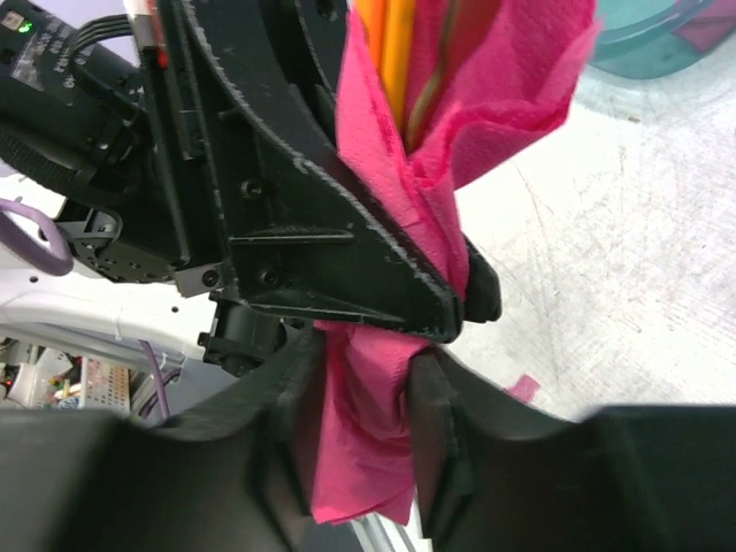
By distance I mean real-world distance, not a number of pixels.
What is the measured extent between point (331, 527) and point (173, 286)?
28.0 cm

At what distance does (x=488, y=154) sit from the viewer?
10.5 centimetres

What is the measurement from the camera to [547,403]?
35.0 centimetres

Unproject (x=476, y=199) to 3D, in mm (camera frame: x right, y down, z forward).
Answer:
(119, -80, 484)

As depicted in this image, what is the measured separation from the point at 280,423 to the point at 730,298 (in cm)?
33.6

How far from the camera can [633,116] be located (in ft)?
1.302

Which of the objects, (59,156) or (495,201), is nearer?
(59,156)

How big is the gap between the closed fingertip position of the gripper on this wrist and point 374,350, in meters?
0.026

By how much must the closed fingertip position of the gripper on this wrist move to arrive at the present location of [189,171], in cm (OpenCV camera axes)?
(-5.7, -5.3, 0.3)

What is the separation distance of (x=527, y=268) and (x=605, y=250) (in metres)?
0.066

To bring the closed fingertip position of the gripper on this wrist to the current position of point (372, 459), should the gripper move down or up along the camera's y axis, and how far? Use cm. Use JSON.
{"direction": "down", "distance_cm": 4.1}

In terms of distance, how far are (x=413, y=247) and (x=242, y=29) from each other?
0.258 ft

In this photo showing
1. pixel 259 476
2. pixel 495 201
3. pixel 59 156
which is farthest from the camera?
pixel 495 201

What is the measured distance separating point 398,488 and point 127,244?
188mm

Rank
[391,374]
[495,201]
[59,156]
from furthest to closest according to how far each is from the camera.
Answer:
[495,201]
[59,156]
[391,374]

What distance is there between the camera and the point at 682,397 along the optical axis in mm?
293

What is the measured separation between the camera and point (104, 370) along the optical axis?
861 millimetres

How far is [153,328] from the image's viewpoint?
1.368 ft

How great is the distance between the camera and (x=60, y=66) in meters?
0.174

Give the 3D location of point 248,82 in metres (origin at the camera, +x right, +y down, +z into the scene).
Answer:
(-0.031, -0.052, 0.121)

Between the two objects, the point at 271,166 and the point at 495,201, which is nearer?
the point at 271,166

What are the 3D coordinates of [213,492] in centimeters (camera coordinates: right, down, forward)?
(-1.8, 2.6, 5.3)

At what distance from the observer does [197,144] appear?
14.0 centimetres

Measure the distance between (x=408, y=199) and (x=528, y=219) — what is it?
13.92 inches

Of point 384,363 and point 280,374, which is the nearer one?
point 280,374

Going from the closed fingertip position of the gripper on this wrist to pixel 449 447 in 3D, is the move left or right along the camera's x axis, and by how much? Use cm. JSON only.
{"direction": "right", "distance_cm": 1.8}

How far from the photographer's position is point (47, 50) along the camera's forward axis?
0.564ft
